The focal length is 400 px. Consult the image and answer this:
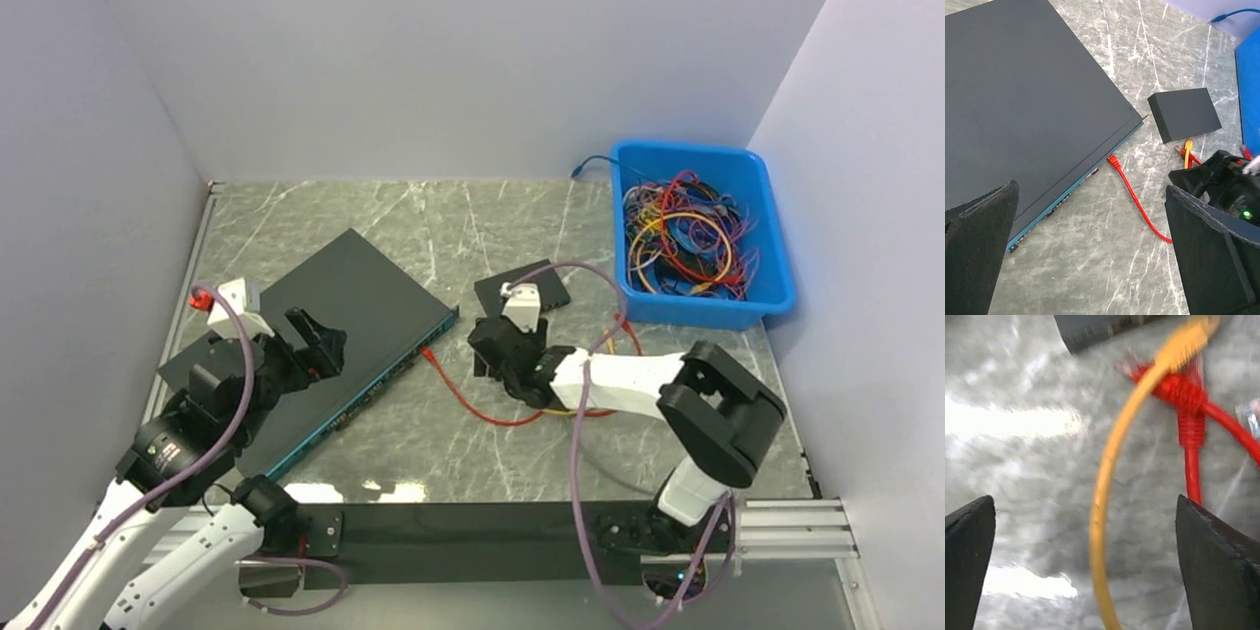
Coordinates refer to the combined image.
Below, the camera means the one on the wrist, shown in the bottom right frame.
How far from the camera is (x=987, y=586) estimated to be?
19.7 cm

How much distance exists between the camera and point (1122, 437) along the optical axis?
0.541 ft

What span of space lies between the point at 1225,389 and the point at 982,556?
129mm

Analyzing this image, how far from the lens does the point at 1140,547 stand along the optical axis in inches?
7.49

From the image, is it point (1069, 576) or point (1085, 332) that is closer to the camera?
point (1085, 332)

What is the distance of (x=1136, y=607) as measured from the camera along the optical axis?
0.191 meters

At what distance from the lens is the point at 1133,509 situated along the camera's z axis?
19.0 cm

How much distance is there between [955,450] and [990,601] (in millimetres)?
77

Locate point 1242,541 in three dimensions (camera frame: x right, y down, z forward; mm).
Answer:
(36, 17, 103)

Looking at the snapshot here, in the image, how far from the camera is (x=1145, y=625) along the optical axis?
19.0 centimetres

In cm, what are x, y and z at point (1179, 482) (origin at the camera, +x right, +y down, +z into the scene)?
(3.6, 0.5, 18.8)

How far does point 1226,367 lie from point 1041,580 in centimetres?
13.4

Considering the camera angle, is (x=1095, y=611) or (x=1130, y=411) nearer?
(x=1130, y=411)

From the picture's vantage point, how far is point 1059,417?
19.3 centimetres

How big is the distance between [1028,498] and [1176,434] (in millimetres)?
77

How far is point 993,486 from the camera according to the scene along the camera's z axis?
0.645 feet
